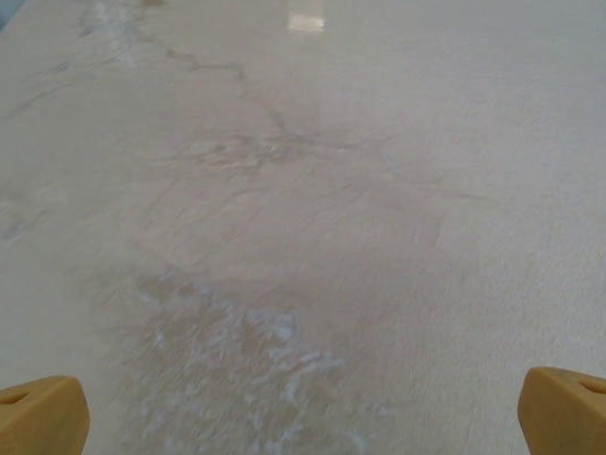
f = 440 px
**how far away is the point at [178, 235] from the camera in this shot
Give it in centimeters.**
Around 20.2 centimeters.

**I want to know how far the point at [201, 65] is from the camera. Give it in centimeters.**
26.4 centimeters.

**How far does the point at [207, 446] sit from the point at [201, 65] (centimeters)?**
Straight line: 20.9 centimeters.

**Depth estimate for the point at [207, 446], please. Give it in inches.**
About 6.1 inches.

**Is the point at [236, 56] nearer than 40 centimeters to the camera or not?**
yes

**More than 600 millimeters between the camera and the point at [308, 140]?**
no

